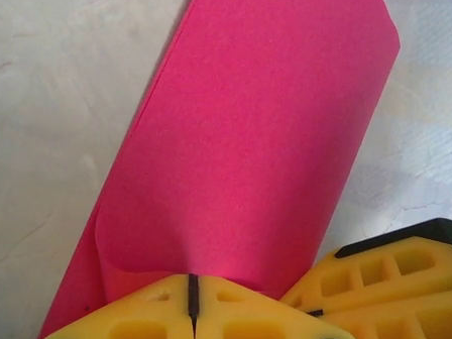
fingertip offset to the pink paper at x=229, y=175 ... Right by 0.9 centimeters / up by 2.4 centimeters / forward by 1.7 centimeters
